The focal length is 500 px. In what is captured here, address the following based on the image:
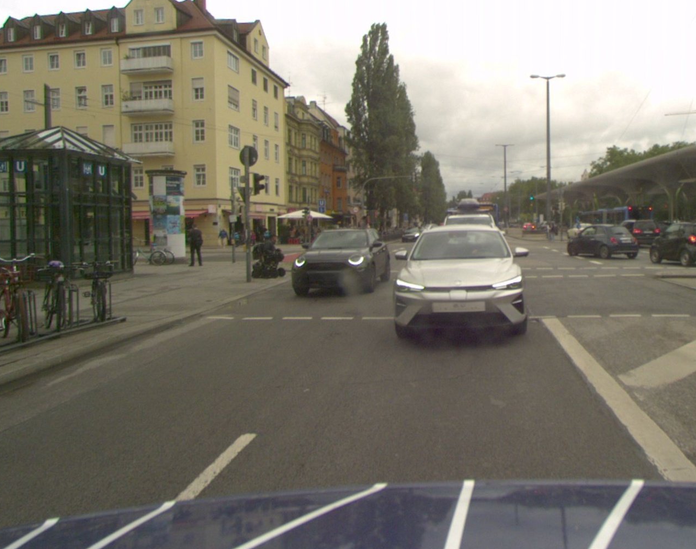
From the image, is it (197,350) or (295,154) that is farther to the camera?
(295,154)

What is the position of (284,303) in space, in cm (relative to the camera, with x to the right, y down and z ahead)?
(-122, 60, 1176)

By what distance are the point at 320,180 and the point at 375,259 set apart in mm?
56420

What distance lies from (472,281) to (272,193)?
166 ft

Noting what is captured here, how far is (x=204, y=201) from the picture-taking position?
44.6m

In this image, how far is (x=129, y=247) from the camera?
16.6 m

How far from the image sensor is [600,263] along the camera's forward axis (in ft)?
56.6

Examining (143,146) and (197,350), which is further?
(143,146)

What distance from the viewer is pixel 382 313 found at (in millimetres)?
9696

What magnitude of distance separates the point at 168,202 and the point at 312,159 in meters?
41.3

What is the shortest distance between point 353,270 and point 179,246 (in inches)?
592

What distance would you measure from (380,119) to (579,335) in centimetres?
6435

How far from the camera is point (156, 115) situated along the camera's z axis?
46126mm

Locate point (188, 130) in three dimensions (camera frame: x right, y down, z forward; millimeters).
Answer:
(-12422, -12035, 44777)

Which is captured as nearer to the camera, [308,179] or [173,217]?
[173,217]

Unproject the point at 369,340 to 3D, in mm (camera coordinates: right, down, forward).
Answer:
(404, 958, 7579)

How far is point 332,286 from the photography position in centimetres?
1114

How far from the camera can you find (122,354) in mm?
7951

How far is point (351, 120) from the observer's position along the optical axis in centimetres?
6976

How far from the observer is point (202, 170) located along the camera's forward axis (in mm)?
44851

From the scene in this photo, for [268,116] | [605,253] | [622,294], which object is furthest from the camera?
[268,116]

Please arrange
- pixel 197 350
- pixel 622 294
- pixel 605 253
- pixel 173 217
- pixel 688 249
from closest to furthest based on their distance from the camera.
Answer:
pixel 197 350 < pixel 622 294 < pixel 688 249 < pixel 605 253 < pixel 173 217

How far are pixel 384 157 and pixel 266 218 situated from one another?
23.6 meters
